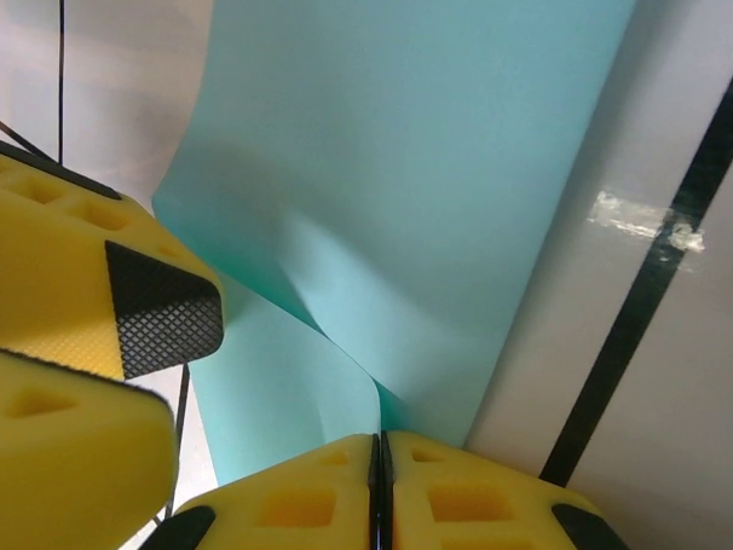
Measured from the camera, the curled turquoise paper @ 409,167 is 3.3 in away.
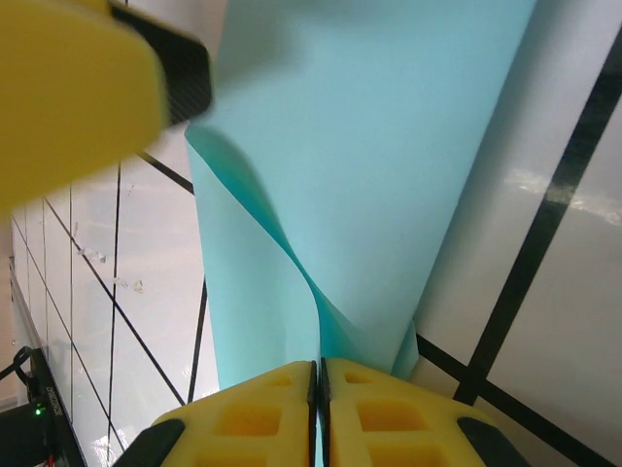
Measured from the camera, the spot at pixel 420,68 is 2.9 in away.
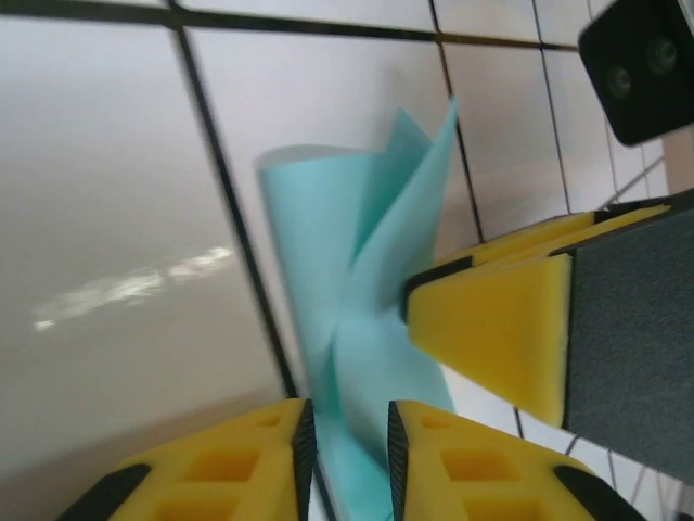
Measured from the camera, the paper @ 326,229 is 4.4 in away.
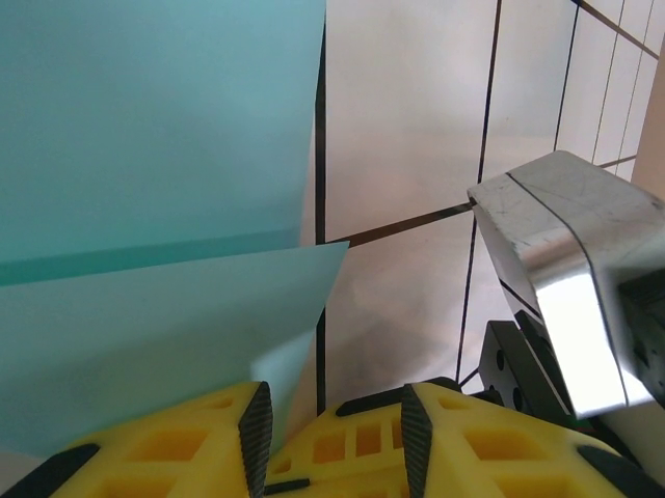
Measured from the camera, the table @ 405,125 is 5.3 in away.
